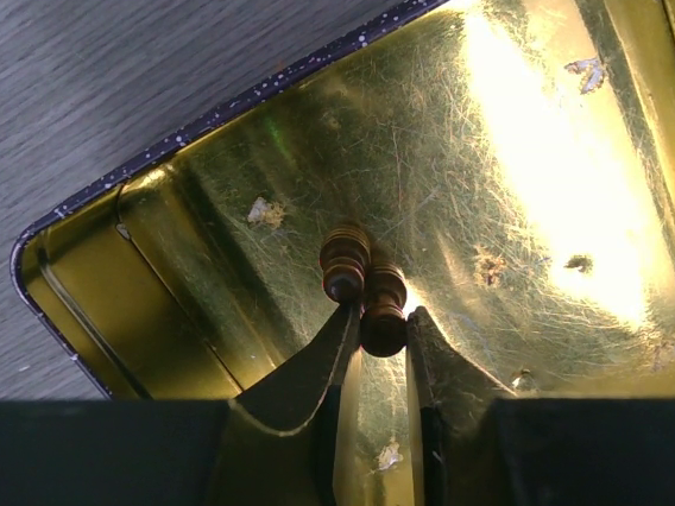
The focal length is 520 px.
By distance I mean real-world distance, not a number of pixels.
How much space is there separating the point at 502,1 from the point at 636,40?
4.0 cm

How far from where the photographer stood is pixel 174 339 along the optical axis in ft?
0.526

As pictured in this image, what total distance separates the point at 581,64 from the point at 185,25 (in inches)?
4.39

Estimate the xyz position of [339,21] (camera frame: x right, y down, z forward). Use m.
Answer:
(0.001, -0.064, 0.143)

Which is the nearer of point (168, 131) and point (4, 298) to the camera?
point (168, 131)

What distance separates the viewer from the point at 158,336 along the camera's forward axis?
153 millimetres

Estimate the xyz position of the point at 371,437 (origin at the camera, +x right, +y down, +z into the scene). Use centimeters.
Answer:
(1.3, 6.8, 18.9)

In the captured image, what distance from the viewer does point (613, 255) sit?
16.0 centimetres

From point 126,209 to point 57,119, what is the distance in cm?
3.1

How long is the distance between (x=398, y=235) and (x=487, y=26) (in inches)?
2.58

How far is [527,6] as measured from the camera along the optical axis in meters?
0.136

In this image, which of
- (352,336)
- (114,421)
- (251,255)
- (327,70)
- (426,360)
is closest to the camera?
(114,421)

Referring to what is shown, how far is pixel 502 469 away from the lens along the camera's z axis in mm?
37

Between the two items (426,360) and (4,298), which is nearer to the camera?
(426,360)

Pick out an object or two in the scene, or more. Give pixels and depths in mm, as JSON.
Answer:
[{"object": "shiny gold tray", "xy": [607, 201], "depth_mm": 153}]

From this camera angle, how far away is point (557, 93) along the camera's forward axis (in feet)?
0.469

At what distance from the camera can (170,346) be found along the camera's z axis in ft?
0.514

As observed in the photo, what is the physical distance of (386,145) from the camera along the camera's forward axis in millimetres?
151
